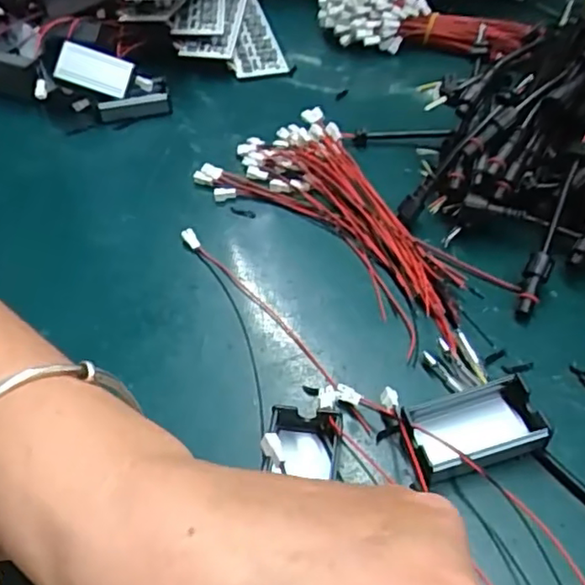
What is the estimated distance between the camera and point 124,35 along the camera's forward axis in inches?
18.94

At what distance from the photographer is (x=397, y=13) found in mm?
477

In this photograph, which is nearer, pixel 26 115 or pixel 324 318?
pixel 324 318

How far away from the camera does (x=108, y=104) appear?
441mm

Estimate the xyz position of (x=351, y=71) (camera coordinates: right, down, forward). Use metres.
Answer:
(0.049, -0.184, 0.515)

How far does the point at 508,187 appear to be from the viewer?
0.323 meters

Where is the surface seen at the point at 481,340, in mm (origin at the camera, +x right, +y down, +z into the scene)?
(88, 23, 290)

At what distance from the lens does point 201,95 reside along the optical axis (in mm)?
461

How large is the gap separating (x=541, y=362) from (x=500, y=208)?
87 millimetres

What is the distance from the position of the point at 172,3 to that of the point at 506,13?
243mm

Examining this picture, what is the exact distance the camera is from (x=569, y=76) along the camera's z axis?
32.0 cm

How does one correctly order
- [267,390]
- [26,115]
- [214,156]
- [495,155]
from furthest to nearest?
1. [26,115]
2. [214,156]
3. [495,155]
4. [267,390]

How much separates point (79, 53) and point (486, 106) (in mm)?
283

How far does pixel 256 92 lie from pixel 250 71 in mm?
26

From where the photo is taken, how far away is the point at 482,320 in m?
0.300

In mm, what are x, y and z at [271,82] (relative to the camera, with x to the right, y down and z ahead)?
(-16, -160, 475)

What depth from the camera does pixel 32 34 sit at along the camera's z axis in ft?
1.614

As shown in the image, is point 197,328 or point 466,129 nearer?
point 197,328

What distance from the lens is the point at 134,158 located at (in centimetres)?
41.3

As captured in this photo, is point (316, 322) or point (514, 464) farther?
point (316, 322)

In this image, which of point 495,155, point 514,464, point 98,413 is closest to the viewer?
point 98,413

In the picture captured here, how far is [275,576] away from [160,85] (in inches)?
15.62

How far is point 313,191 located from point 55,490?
0.852ft
